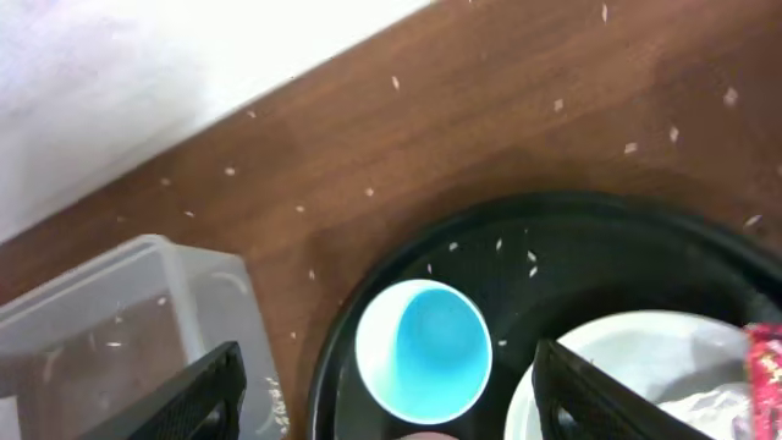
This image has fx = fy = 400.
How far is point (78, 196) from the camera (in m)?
0.446
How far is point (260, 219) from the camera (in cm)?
37.1
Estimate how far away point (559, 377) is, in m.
0.082
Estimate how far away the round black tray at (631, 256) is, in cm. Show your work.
Physical span ≈ 30.3 cm
Edges: (311, 396), (716, 226)
Span in pixels = √((716 − 311)² + (396 − 226)²) = 439 px
Depth = focal length × physical span ÷ span in pixels = 400 × 30.3 ÷ 439 = 27.6 cm
